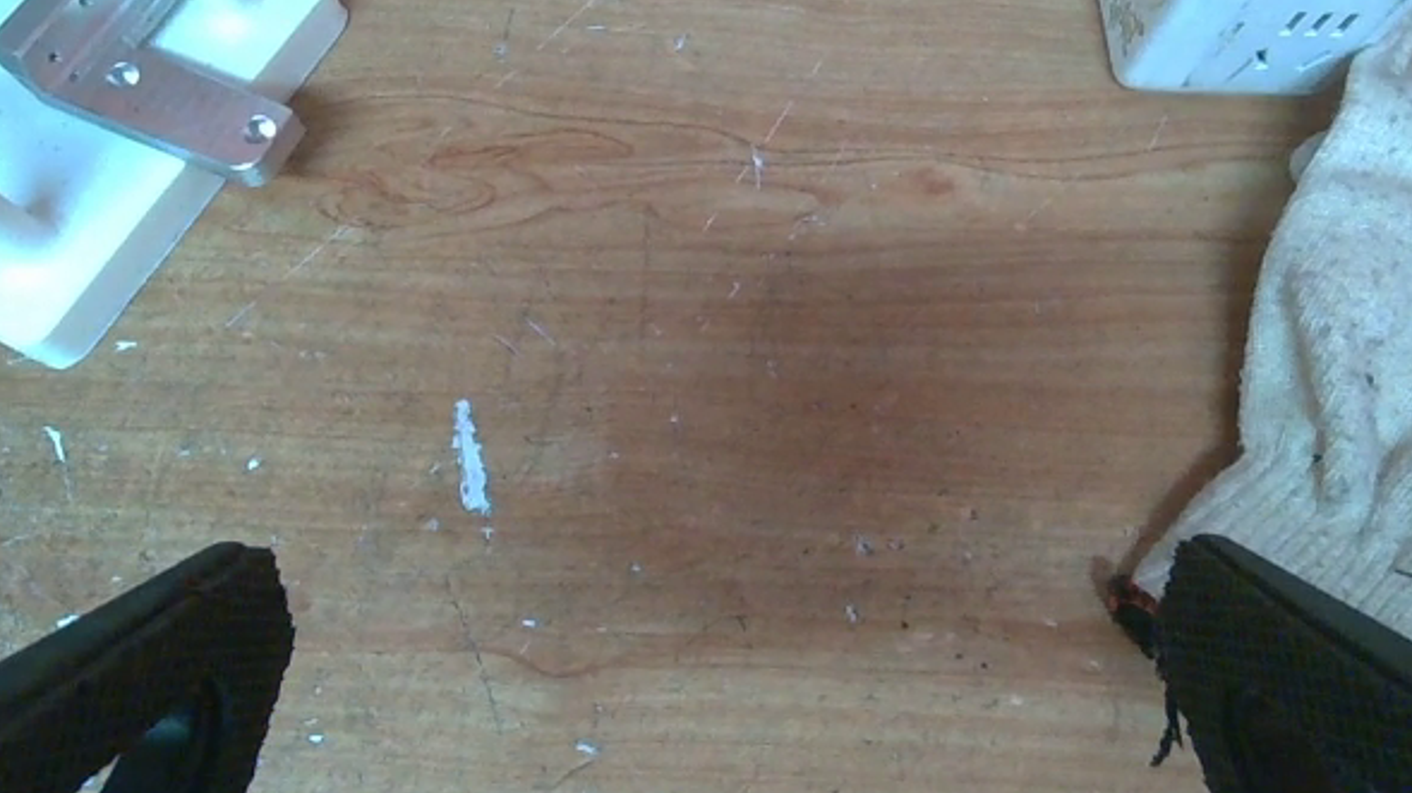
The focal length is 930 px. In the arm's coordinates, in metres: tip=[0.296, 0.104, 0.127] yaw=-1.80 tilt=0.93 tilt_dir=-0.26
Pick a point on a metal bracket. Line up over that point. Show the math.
Metal bracket: pixel (75, 41)
Where the gripper would land: (712, 655)
Gap right in the picture ≈ -0.156 m
Gap up in the picture ≈ 0.135 m
Picture right, in the arm's axes = (cos(yaw), sin(yaw)) = (cos(-1.80), sin(-1.80)) = (-0.227, -0.974)
Picture up, in the arm's axes = (-sin(yaw), cos(yaw)) = (0.974, -0.227)
Move = gap right · picture right + gap up · picture up = -0.156 · (-0.227, -0.974) + 0.135 · (0.974, -0.227) = (0.167, 0.121) m
Target = tip + move = (0.296, 0.104) + (0.167, 0.121) = (0.463, 0.225) m
Distance to move = √(0.167² + 0.121²) = 0.206 m
Lined up before moving (within 0.02 m)? 0.206 ≥ 0.02, so no
